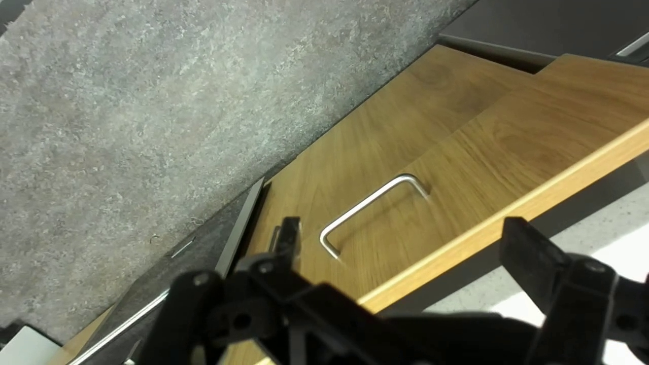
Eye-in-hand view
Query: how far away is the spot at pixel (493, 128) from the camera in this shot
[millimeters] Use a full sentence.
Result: The camera is separated from the spot at pixel (493, 128) by 328 millimeters.
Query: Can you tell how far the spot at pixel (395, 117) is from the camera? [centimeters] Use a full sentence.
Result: In camera coordinates, the spot at pixel (395, 117) has a depth of 69.2 centimeters.
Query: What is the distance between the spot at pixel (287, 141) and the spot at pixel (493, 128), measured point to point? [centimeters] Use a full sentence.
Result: The segment joining the spot at pixel (287, 141) and the spot at pixel (493, 128) has a length of 84.2 centimeters.
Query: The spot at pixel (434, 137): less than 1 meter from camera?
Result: Yes
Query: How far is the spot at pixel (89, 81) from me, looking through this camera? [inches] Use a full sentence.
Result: Relative to the camera, the spot at pixel (89, 81) sits at a depth of 41.5 inches.
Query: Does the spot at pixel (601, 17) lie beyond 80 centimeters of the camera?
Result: No
